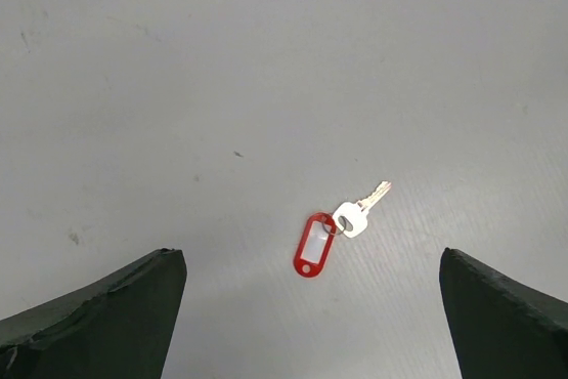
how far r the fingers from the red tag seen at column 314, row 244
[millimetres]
181 millimeters.
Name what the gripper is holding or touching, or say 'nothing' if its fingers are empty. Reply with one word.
Nothing
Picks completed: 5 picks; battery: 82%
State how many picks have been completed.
5 picks
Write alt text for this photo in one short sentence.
A silver key with a red tag lies on a scuffed grey surface between two dark gripper fingers.
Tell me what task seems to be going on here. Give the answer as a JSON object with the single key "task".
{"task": "picking up a key with a red tag"}
